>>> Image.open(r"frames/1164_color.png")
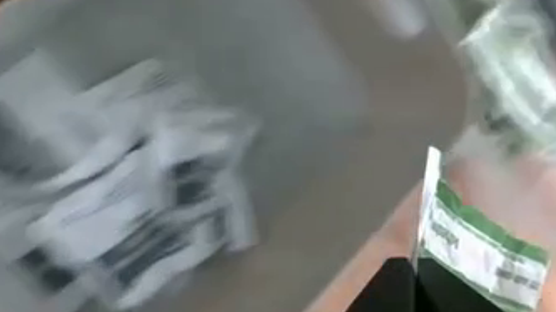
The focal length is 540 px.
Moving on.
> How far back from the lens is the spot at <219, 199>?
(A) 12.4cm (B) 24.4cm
(B)
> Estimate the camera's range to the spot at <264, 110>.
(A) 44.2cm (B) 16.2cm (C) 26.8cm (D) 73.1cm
(C)
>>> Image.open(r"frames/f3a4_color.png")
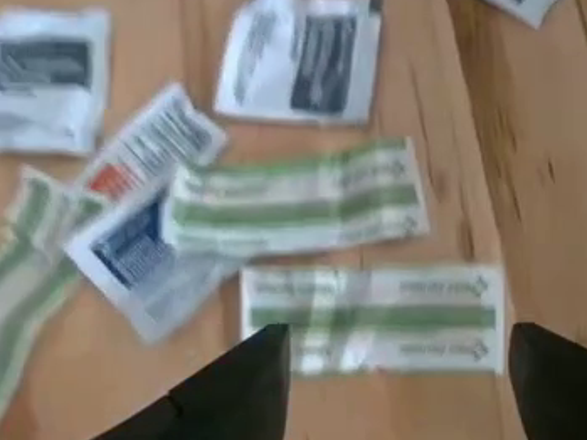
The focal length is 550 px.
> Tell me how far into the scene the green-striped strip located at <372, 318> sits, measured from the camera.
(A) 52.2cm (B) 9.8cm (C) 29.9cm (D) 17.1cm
(D)
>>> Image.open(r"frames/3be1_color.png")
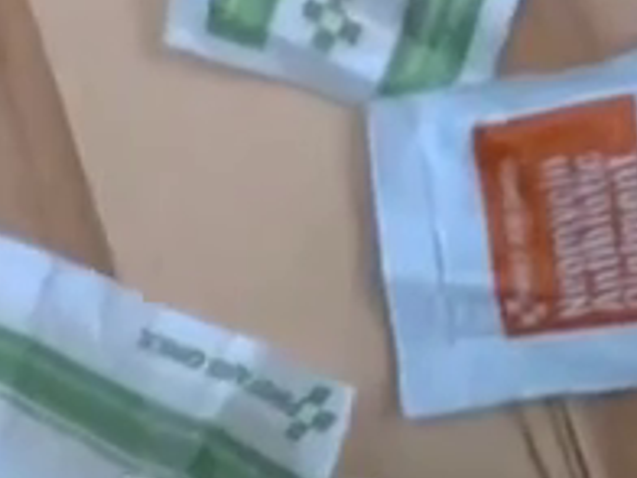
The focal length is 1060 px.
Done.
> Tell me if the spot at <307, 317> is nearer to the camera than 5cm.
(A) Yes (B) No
(B)
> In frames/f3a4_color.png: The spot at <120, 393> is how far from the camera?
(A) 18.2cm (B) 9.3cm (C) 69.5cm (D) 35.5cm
(A)
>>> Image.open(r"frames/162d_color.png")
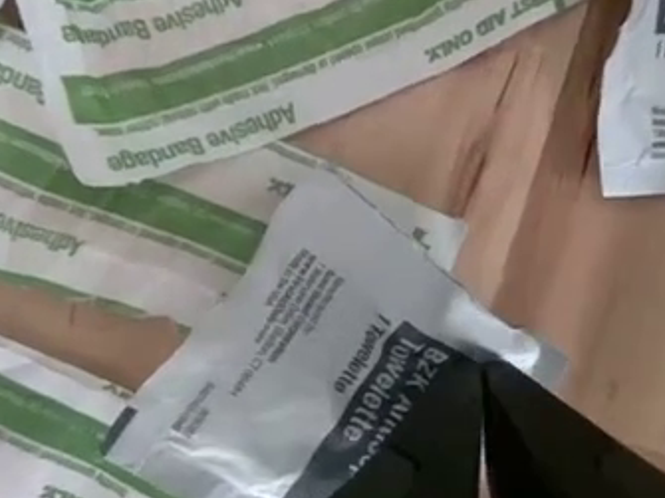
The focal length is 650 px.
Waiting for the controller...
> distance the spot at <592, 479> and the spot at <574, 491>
0.3cm
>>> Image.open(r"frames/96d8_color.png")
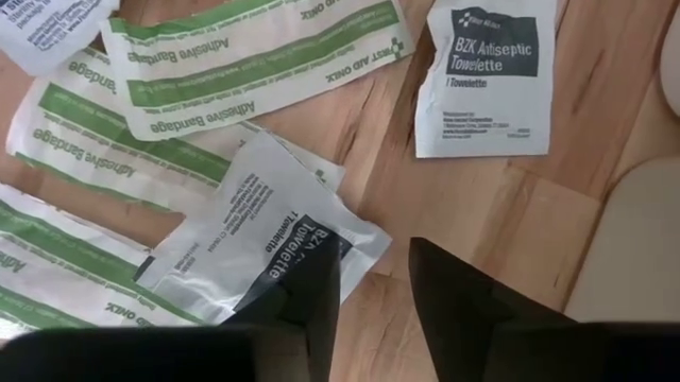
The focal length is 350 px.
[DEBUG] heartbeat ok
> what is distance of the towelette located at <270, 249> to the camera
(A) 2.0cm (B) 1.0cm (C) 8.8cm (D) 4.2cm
(C)
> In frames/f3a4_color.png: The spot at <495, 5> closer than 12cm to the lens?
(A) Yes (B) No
(B)
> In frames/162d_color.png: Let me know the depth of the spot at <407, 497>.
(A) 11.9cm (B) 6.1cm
(B)
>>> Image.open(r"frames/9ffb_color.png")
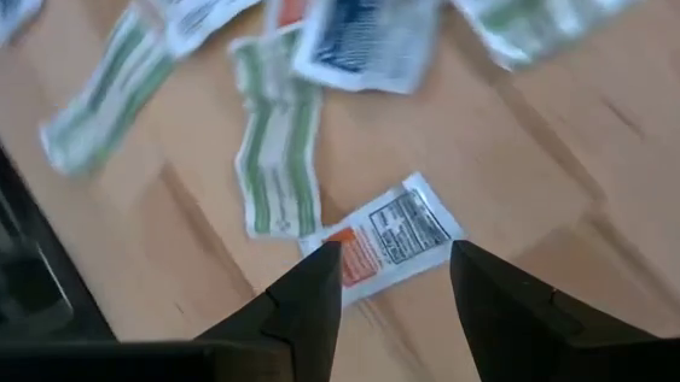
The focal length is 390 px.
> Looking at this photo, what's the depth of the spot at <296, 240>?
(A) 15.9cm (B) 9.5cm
(A)
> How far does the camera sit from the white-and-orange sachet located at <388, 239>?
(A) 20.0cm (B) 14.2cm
(B)
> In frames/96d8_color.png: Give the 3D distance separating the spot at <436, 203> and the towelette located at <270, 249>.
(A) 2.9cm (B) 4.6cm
(B)
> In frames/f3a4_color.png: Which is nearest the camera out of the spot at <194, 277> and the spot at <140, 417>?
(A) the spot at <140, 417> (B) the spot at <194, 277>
(A)
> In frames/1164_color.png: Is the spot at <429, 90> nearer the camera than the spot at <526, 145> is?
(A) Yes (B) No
(A)
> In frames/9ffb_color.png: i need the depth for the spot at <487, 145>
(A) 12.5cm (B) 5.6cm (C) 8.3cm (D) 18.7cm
(A)
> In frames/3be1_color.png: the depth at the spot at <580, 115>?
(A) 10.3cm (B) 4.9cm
(A)
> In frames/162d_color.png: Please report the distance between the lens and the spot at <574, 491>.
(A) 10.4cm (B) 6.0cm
(B)
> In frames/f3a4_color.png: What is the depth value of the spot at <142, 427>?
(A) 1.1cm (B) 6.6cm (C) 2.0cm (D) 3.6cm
(B)
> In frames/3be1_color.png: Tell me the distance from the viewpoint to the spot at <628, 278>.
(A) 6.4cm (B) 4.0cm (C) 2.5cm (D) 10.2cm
(D)
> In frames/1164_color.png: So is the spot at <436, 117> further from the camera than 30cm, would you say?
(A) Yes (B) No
(B)
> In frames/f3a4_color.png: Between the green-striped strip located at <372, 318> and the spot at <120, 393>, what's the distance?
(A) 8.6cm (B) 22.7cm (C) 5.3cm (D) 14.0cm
(A)
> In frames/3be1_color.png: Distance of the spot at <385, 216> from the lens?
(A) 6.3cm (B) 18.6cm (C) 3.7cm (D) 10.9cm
(D)
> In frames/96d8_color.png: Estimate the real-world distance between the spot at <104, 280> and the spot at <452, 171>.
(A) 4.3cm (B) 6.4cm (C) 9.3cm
(C)
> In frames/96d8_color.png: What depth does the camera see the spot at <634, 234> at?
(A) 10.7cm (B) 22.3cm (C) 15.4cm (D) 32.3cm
(A)
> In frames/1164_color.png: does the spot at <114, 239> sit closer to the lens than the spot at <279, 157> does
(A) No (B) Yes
(B)
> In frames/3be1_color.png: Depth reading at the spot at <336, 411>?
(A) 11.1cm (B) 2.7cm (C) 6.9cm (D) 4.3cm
(A)
